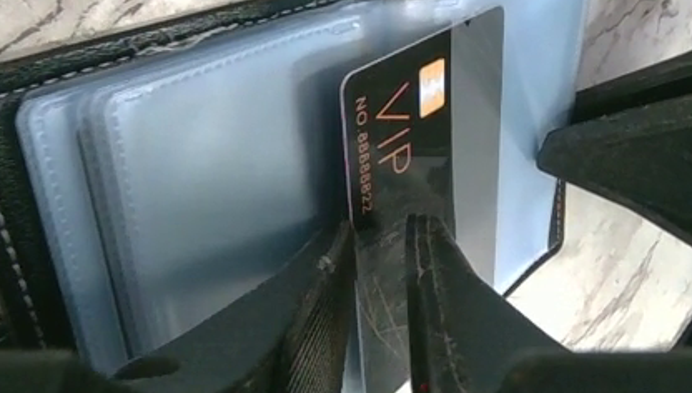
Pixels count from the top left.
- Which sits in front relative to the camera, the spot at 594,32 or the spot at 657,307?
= spot at 594,32
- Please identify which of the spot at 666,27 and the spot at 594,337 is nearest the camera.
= spot at 666,27
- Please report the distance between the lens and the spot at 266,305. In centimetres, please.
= 9.7
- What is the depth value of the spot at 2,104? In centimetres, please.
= 10.8
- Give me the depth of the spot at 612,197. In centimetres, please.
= 19.0
